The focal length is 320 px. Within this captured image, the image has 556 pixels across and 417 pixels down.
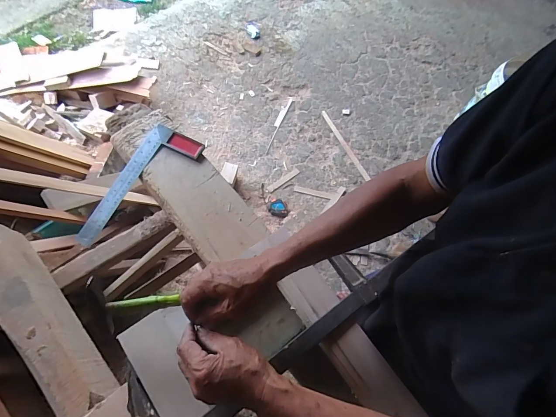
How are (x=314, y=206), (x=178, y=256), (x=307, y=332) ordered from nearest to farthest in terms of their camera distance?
1. (x=307, y=332)
2. (x=178, y=256)
3. (x=314, y=206)

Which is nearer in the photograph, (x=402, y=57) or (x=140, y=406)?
(x=140, y=406)

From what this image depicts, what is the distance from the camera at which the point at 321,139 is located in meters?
1.59

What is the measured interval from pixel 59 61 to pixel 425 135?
1886 mm

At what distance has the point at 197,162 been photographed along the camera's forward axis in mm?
699

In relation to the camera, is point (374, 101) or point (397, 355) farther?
point (374, 101)

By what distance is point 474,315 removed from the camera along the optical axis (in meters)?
0.29

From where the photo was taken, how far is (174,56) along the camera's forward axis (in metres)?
1.68

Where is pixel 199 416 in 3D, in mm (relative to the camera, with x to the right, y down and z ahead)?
(-108, 286, 439)

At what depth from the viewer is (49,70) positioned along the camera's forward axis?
1565 millimetres

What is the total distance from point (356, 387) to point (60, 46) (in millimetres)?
2137

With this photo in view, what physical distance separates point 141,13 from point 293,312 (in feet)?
6.68

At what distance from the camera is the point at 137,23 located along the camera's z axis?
5.856 ft

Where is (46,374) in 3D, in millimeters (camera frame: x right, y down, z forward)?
(-375, 270, 519)

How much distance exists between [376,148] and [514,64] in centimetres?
67.7

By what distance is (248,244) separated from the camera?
0.65m

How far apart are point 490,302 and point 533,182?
0.343ft

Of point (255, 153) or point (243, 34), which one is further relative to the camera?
point (243, 34)

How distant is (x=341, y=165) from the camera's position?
1546mm

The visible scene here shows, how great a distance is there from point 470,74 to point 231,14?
1415mm

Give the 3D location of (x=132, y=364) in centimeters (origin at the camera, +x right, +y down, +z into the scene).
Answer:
(-21.1, 22.7, 46.5)

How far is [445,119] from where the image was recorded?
169.3cm

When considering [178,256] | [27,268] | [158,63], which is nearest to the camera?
[27,268]
